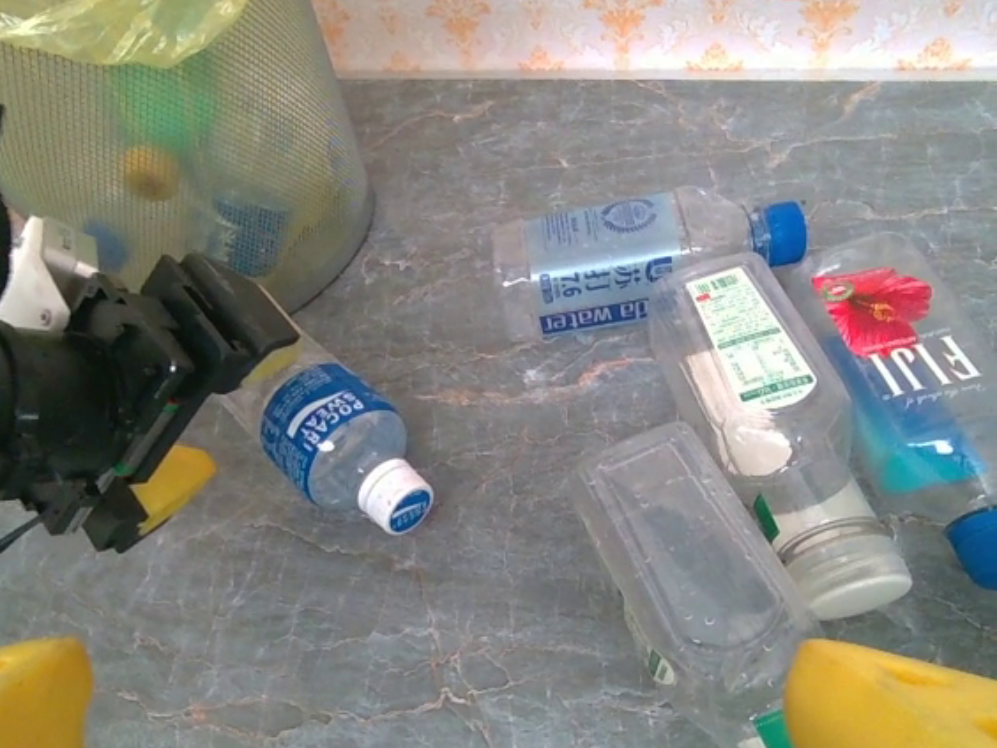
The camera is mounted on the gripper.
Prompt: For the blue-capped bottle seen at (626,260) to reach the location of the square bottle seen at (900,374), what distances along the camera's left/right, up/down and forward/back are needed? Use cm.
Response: right: 9.2 cm, then down: 6.1 cm, then back: 7.2 cm

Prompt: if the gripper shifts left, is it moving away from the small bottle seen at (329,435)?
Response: no

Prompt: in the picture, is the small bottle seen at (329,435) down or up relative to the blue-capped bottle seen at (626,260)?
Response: down

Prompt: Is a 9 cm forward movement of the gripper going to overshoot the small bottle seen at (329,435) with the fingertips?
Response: no

